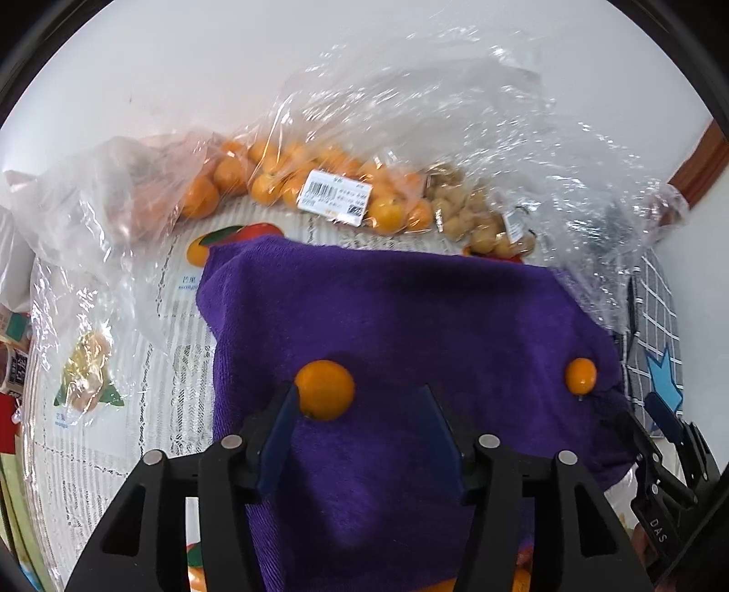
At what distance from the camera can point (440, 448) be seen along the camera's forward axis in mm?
80

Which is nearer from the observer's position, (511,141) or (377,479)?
(377,479)

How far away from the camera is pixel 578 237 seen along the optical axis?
8.43 inches

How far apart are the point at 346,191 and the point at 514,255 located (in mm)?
171

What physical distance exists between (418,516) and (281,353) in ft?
0.437

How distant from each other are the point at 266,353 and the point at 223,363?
0.105ft

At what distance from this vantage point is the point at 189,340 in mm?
166

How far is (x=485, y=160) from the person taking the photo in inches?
8.73

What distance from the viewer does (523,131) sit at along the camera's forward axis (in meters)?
0.193

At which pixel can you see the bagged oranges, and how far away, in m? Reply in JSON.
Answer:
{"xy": [290, 183], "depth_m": 0.220}

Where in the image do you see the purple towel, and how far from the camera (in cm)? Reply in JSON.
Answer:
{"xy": [409, 319], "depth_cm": 19.7}

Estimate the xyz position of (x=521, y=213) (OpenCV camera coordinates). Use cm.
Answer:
(14.9, -9.2, 21.9)

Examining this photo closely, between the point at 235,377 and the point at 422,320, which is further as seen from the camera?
the point at 422,320

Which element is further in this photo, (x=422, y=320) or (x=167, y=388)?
(x=422, y=320)

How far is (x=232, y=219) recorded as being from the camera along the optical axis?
0.222 meters

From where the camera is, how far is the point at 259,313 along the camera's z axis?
0.163 m

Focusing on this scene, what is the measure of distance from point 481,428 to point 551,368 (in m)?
0.093

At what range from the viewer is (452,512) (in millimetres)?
137

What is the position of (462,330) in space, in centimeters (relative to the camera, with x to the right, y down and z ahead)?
(7.6, 1.4, 20.1)
